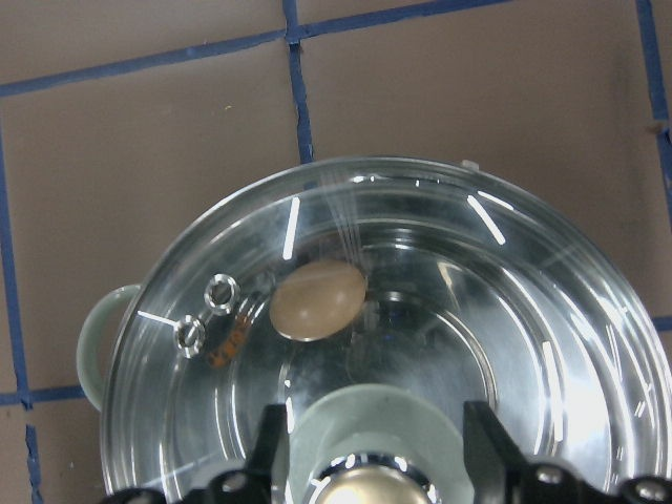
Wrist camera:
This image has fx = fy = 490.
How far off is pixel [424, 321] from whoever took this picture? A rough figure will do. Roughly 29 cm.
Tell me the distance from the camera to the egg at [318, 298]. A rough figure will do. Roughly 27 cm.
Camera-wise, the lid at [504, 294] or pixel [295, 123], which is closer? The lid at [504, 294].
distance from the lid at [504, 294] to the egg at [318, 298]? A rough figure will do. Roughly 10 cm.
